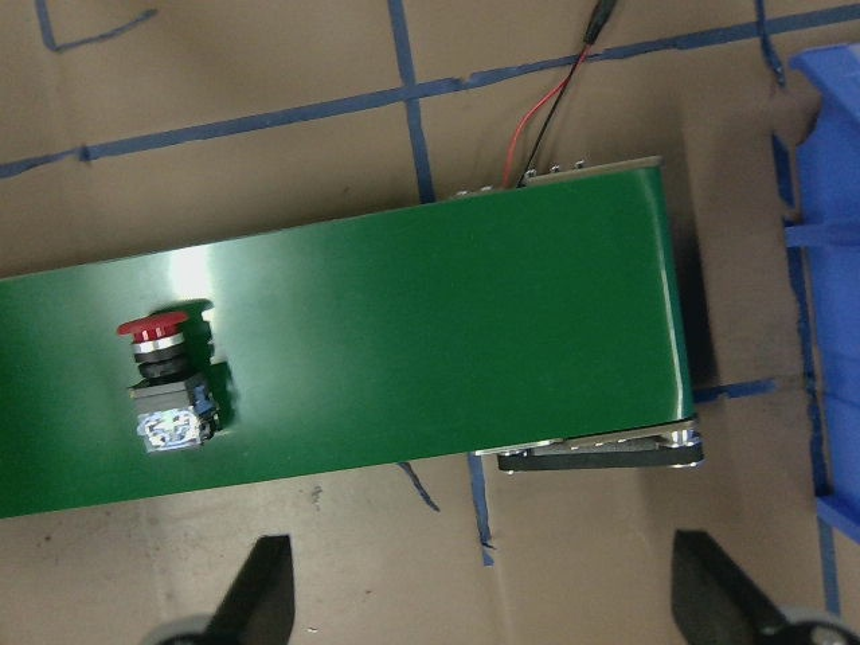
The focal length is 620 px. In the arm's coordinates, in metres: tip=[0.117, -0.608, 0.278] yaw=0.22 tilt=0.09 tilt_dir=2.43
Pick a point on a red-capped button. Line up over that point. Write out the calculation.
Red-capped button: at (159, 325)
Going straight down, the gripper lands at: (472, 402)
Error right in the image ≈ -0.182 m
Error up in the image ≈ 0.051 m
Image right, in the arm's axes = (cos(yaw), sin(yaw)) = (cos(0.22), sin(0.22)) = (0.976, 0.218)
Image up, in the arm's axes = (-sin(yaw), cos(yaw)) = (-0.218, 0.976)
Move = error right × image right + error up × image up = -0.182 × (0.976, 0.218) + 0.051 × (-0.218, 0.976) = (-0.189, 0.010) m
Target = tip + move = (0.117, -0.608) + (-0.189, 0.010) = (-0.072, -0.598) m
Distance to move = √((-0.189)² + 0.010²) = 0.189 m
Lined up already (within 0.02 m)? 0.189 ≥ 0.02, so no
